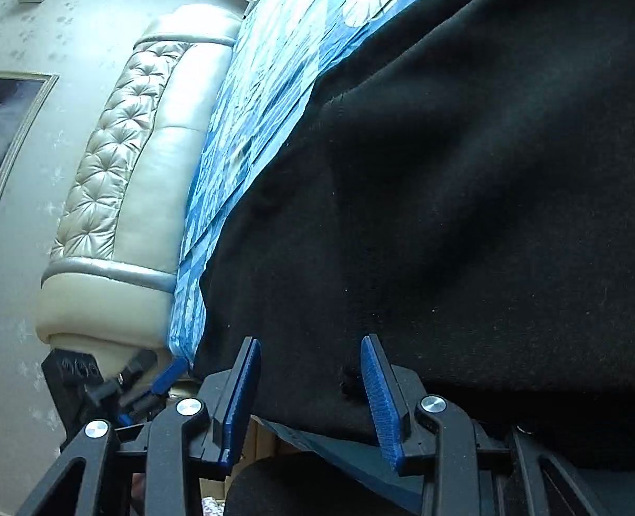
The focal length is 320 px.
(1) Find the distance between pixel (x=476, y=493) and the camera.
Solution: Its depth is about 5 centimetres.
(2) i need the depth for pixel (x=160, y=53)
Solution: About 124 centimetres.
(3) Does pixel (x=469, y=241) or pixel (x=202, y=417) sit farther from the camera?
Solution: Pixel (x=469, y=241) is further away.
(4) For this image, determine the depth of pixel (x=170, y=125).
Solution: I'd estimate 115 centimetres.
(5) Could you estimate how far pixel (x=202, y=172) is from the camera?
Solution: It's roughly 105 centimetres from the lens.
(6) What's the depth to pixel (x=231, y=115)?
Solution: It's about 80 centimetres away.
